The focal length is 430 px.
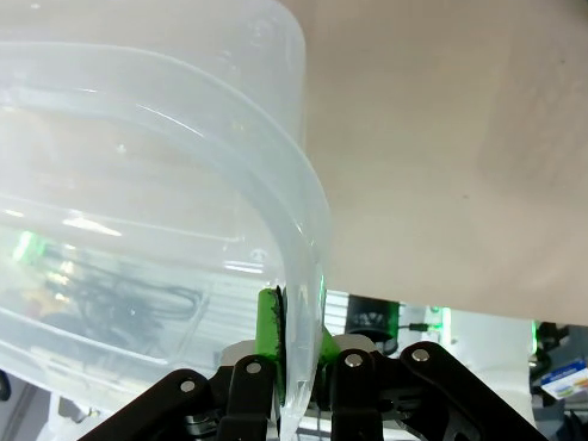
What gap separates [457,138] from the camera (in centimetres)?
28.4

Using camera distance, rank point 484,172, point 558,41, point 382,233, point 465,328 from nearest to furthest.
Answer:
point 558,41, point 484,172, point 382,233, point 465,328

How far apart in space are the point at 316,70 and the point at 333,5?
4.7cm

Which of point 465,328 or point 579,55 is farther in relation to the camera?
point 465,328

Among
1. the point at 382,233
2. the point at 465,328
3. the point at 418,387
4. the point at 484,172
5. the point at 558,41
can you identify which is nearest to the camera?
the point at 418,387

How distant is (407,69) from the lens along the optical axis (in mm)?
257

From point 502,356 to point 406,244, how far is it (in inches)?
10.28

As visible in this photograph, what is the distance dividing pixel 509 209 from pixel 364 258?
0.450ft

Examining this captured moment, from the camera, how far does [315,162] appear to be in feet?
1.052

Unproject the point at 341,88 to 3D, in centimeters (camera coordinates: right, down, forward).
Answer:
(3.2, -8.7, 27.6)

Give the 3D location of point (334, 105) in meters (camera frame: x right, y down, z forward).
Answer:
(0.028, -0.078, 0.286)

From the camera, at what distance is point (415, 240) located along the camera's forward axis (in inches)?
14.21

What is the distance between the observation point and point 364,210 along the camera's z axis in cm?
34.7

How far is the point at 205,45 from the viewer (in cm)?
26.5

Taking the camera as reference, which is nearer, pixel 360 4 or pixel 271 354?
pixel 271 354

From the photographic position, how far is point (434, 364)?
4.12 inches

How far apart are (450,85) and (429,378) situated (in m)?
0.214

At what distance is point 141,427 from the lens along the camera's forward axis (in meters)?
0.086

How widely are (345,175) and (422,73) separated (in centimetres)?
10.1

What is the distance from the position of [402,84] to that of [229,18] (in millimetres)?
118

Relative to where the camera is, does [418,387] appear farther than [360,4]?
No

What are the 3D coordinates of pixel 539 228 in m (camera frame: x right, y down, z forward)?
(0.208, 0.007, 0.326)

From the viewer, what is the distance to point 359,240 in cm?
37.4
